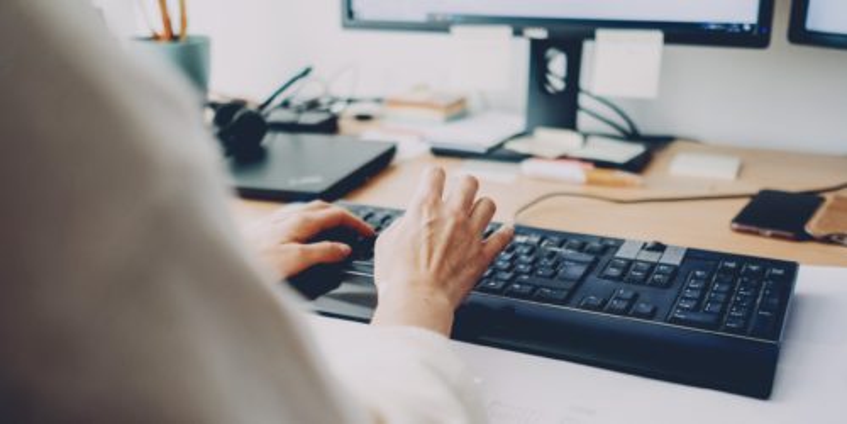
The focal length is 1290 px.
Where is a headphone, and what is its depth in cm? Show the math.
Pixel: (246, 124)
Edges: (222, 146), (305, 68)
Apparent span = √((305 − 222)² + (146 − 68)²) = 114 px
Actual span ≈ 14.2 cm
Depth = focal length × actual span ÷ apparent span = 1290 × 14.2 ÷ 114 = 160.7 cm
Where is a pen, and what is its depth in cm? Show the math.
Pixel: (578, 173)
Edges: (520, 165), (642, 182)
Apparent span = √((642 − 520)² + (182 − 165)²) = 123 px
Actual span ≈ 14.4 cm
Depth = focal length × actual span ÷ apparent span = 1290 × 14.4 ÷ 123 = 151.0 cm
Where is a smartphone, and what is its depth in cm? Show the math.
Pixel: (778, 214)
Edges: (732, 221), (822, 204)
Apparent span = √((822 − 732)² + (221 − 204)²) = 92 px
Actual span ≈ 9.7 cm
Depth = focal length × actual span ÷ apparent span = 1290 × 9.7 ÷ 92 = 136.0 cm
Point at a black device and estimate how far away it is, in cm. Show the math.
Pixel: (607, 306)
Edges: (298, 282), (783, 326)
Apparent span = √((783 − 298)² + (326 − 282)²) = 487 px
Actual span ≈ 43.3 cm
Depth = focal length × actual span ÷ apparent span = 1290 × 43.3 ÷ 487 = 114.7 cm
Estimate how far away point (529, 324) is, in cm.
114.9
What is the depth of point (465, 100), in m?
1.81
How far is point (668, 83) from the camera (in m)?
1.69
